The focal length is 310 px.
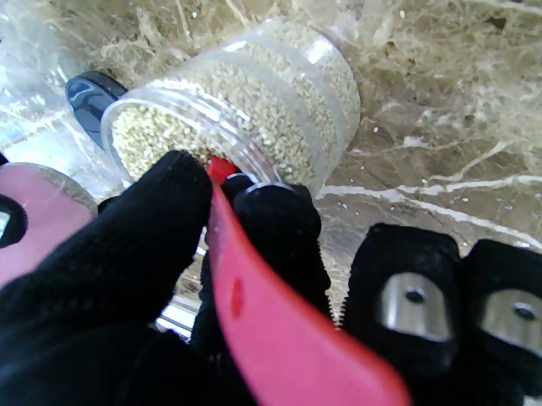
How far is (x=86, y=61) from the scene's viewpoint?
0.824 ft

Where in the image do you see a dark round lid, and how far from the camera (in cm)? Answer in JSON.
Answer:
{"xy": [92, 98], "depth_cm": 25.7}

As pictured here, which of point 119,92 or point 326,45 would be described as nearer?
point 326,45

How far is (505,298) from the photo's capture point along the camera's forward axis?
5.7 cm

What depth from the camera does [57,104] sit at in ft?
1.033

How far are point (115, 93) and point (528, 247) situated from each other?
294mm

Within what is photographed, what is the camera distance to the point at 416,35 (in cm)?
12.6

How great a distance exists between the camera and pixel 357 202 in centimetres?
20.4

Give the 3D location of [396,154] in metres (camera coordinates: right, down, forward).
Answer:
(0.069, -0.027, 0.166)

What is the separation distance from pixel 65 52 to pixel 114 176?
131mm

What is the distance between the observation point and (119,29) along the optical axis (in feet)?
0.692

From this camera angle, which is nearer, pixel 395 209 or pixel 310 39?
pixel 310 39

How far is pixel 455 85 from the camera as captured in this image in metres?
0.130

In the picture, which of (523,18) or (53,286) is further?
(523,18)

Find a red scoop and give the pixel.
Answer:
(270, 316)

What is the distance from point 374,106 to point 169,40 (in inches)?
5.22

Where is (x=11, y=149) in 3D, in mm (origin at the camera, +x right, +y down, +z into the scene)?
(-369, -76, 461)

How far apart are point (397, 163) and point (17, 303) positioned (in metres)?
0.167

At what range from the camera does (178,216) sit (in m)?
0.081
